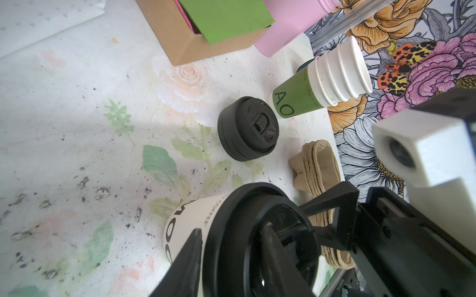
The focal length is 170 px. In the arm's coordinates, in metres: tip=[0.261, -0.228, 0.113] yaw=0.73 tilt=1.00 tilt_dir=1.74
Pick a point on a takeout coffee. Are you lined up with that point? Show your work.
Takeout coffee: at (185, 221)
Going straight down, the gripper lands at: (230, 239)
Gap right in the picture ≈ 0.000 m
Gap up in the picture ≈ 0.005 m
Picture right, in the arm's axes = (cos(yaw), sin(yaw)) = (cos(0.73), sin(0.73)) = (0.745, 0.667)
Picture up, in the arm's axes = (-sin(yaw), cos(yaw)) = (-0.667, 0.745)
Move = gap right × picture right + gap up × picture up = 0.000 × (0.745, 0.667) + 0.005 × (-0.667, 0.745) = (-0.003, 0.004) m
Target = tip + move = (0.261, -0.228) + (-0.003, 0.004) = (0.258, -0.224) m
Distance to move = √((-0.003)² + 0.004²) = 0.005 m
Lined up (within 0.02 m)? 0.005 < 0.02, so yes
